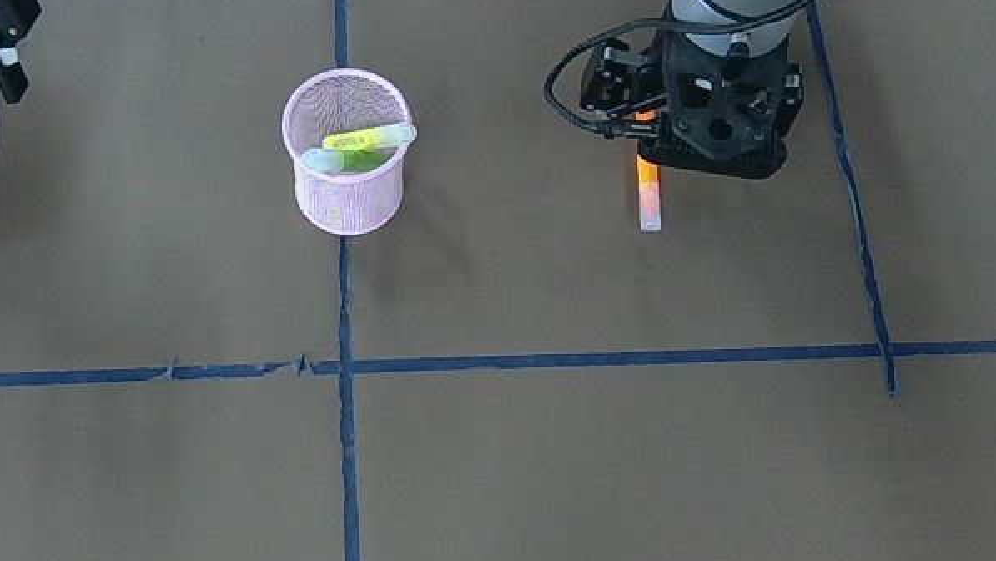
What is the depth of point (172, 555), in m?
0.78
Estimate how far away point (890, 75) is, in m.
0.96
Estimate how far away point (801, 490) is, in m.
0.81
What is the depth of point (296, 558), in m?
0.78
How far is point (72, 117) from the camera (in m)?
0.91
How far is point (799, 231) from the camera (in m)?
0.89
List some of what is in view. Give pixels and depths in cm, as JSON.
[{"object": "yellow highlighter pen", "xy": [356, 139], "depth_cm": 84.1}, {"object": "pink mesh pen holder", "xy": [326, 104], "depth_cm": 85.7}]
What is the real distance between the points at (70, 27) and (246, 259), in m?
0.26
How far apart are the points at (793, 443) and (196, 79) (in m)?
0.53
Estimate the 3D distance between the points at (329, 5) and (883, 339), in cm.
51.0
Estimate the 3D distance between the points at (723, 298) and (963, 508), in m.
0.22
